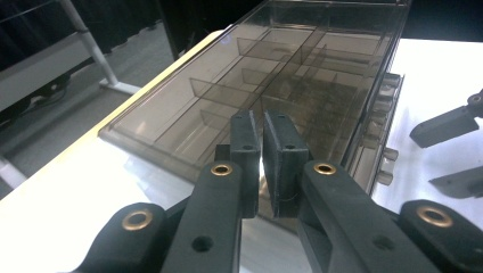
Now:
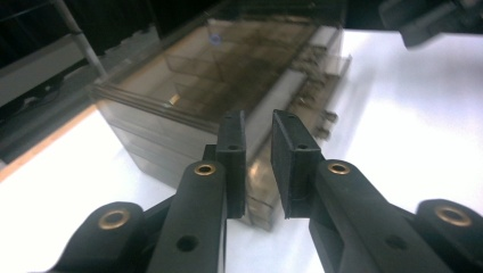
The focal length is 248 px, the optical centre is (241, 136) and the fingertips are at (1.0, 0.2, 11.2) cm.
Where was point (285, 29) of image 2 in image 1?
[328, 42]
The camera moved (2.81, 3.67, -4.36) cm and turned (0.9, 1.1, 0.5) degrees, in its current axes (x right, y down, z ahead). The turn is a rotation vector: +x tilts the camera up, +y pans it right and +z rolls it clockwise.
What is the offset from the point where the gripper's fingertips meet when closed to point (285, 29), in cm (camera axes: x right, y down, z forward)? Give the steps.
In image 1: (328, 42)
Lens distortion: small
Without the rotation = (328, 42) rotated by (-0.9, -1.1, -0.5) degrees = (321, 46)
Parallax in x = 321 - 285 = 36 px
Pixels from centre = 321 - 241 = 80 px
Depth = (focal length × move right - pixels from centre × move ahead) / parallax = (248 × 2.81 - 80 × (-4.36)) / 36 = (696.88 - (-348.8)) / 36 = 1045.68 / 36 = 29.0 cm
Right of the camera ≈ 5.2 cm
Down from the camera ≈ -12.7 cm
Offset = (right, down, depth) - fingertips = (5.2, -12.7, 29.0) - (1.0, 0.2, 11.2) = (4.2, -12.9, 17.8) cm
Would the fingertips close on that exact spot? no
